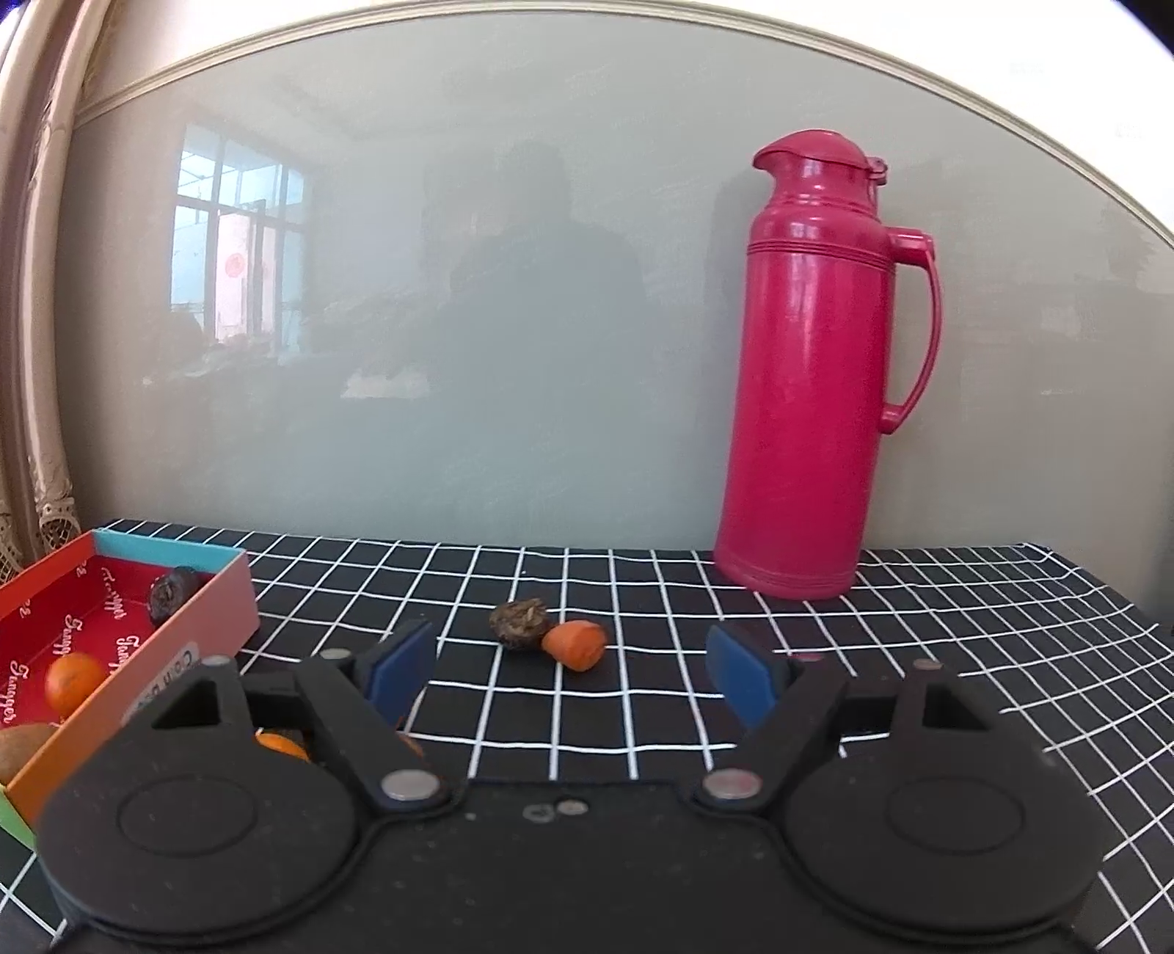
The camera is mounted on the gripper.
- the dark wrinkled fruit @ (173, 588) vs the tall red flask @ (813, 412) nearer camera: the dark wrinkled fruit
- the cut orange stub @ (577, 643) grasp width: 3.4 cm
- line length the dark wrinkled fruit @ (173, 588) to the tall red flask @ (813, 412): 48.8 cm
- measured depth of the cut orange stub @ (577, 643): 31.9 cm
